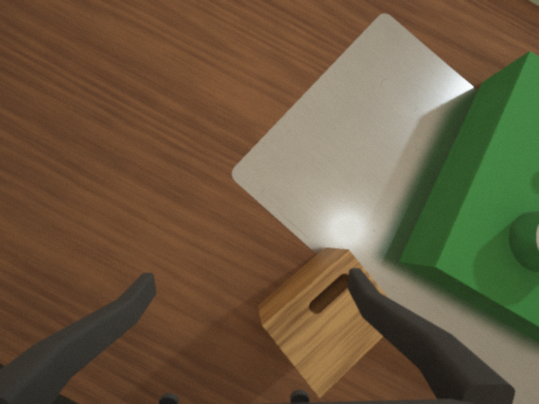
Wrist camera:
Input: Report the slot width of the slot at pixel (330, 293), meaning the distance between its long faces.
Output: 10 millimeters
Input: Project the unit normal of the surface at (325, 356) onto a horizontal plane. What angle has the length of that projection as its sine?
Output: 0 degrees
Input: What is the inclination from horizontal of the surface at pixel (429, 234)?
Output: 90 degrees
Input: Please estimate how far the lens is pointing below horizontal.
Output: 81 degrees
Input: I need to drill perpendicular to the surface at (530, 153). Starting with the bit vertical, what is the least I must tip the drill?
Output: 0 degrees
